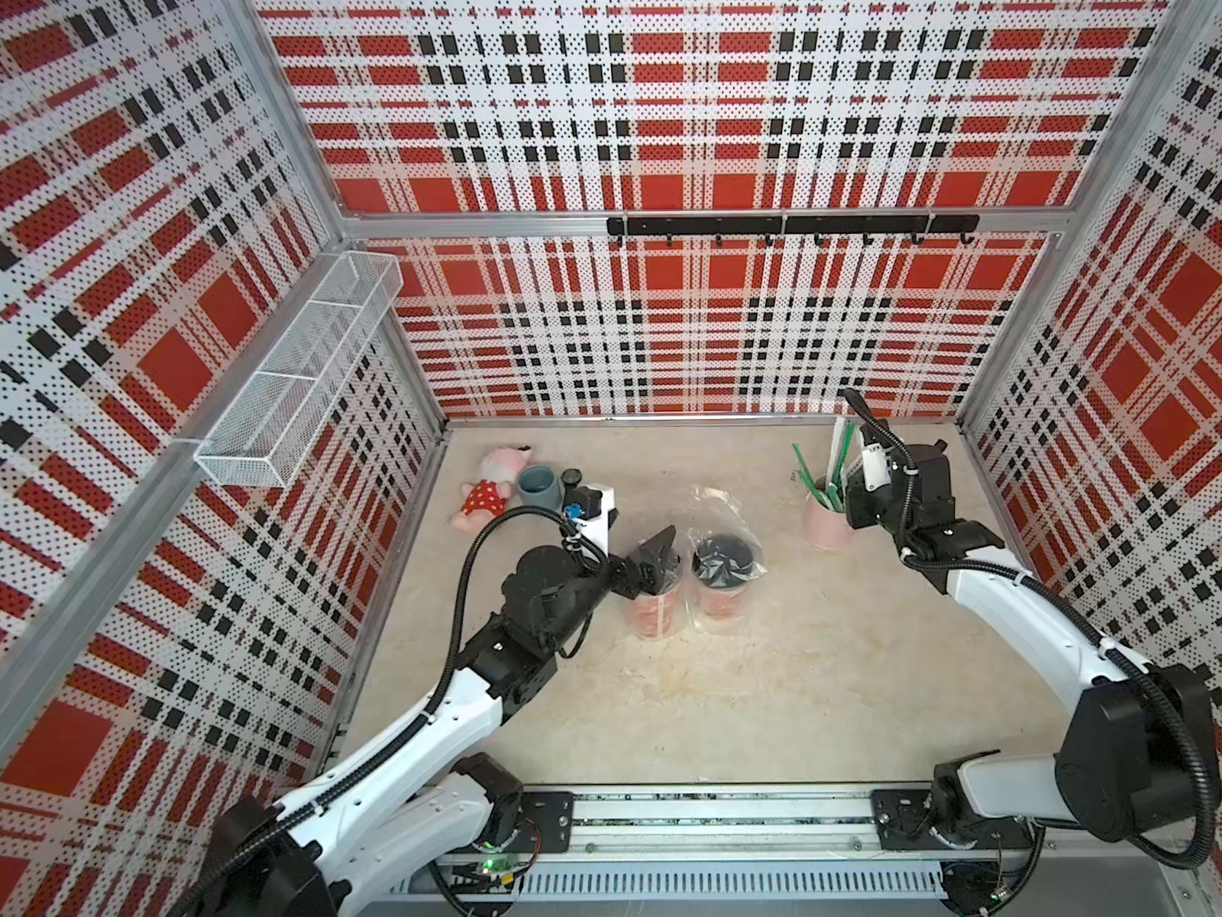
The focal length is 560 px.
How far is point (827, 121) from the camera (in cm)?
81.2
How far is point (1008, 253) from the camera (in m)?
0.976
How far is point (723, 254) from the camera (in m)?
0.983
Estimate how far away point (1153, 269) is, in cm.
78.3
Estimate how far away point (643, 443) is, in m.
1.275
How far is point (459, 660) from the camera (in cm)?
55.9
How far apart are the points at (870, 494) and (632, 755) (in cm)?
50.7
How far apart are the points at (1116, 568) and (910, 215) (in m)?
0.638
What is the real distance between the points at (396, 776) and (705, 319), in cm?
88.9
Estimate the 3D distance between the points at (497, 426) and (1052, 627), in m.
1.116
